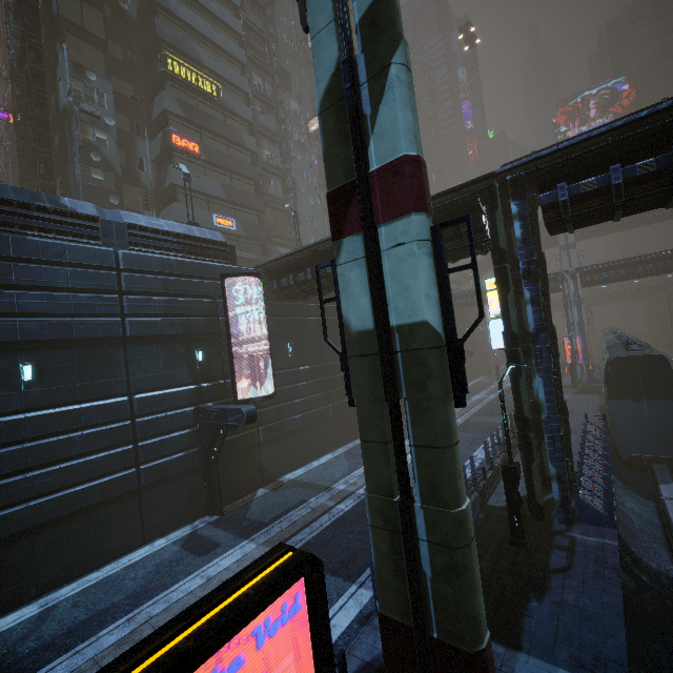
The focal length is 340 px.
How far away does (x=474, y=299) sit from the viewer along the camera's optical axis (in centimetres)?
4119

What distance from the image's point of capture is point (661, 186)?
9828 mm

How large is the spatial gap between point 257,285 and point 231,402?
21.8 feet

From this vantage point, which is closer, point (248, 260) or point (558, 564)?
point (558, 564)

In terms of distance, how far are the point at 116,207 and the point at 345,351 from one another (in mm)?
24891

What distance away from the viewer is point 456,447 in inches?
248

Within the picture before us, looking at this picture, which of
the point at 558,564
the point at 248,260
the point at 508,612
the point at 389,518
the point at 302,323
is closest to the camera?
the point at 389,518

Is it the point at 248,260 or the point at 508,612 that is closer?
the point at 508,612

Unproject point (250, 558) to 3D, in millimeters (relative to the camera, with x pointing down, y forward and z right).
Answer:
(7627, 11539, -2939)

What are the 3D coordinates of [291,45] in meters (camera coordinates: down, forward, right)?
(-38.88, 45.00, -5.98)

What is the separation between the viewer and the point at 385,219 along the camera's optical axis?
654 cm

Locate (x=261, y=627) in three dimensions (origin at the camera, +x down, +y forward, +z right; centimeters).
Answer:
(741, 858, -192)

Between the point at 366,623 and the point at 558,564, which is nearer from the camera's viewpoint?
the point at 366,623

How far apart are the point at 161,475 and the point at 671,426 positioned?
22.4 meters

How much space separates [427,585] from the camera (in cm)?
638

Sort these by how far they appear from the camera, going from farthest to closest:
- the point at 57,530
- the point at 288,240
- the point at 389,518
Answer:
the point at 288,240 > the point at 57,530 > the point at 389,518

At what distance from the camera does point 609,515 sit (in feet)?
35.5

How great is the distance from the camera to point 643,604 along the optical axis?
8555 mm

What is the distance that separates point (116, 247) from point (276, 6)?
1913 inches

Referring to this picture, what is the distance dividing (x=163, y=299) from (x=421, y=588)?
14.1 meters

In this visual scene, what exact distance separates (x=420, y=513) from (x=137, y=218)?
16359mm

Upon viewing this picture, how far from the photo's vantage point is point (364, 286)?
6.95 metres

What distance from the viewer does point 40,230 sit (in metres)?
12.4
